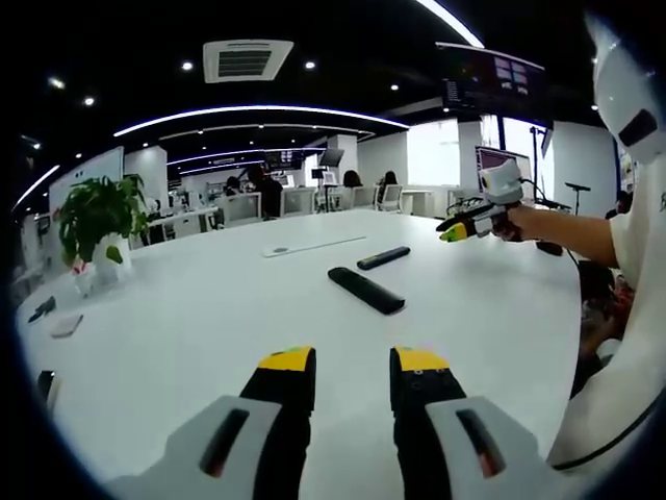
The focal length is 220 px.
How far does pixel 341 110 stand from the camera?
12.555ft

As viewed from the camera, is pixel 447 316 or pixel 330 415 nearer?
pixel 330 415

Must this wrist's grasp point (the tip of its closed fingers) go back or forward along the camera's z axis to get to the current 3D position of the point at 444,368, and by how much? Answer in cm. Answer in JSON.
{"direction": "back", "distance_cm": 4.0}

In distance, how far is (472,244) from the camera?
1.766 ft

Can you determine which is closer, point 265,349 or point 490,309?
point 265,349

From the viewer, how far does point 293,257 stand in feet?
1.579

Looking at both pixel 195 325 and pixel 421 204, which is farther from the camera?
pixel 421 204

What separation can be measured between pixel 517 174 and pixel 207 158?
6960 mm

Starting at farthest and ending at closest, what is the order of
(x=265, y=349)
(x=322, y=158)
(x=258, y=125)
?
(x=258, y=125) → (x=322, y=158) → (x=265, y=349)

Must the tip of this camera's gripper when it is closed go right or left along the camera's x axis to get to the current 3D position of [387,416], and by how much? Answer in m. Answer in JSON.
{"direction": "right", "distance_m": 0.031}

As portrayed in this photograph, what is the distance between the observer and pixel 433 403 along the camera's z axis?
2.38 inches

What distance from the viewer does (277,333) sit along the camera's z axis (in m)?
0.227

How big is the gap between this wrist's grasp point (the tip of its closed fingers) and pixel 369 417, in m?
0.072

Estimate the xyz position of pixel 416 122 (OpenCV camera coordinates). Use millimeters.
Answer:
(1701, -3282, 4621)

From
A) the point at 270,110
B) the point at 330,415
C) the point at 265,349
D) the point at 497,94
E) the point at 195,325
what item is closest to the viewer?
the point at 330,415

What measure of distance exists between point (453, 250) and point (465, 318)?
0.951ft

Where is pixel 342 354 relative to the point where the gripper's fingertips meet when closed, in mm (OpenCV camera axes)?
(-4, 48, 72)

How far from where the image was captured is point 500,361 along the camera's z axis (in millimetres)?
156

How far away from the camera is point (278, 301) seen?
0.298 meters

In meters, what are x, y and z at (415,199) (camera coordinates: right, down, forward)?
(1.448, -1.163, 4.521)

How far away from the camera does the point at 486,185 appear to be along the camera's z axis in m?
0.336

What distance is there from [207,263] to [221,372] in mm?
392

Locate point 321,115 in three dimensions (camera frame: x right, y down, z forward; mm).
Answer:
(-666, -3257, 4416)

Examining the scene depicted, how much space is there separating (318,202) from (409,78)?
9.324ft

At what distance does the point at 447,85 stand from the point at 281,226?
0.948m

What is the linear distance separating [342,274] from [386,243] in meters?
0.254

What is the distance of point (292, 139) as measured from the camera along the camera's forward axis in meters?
5.868
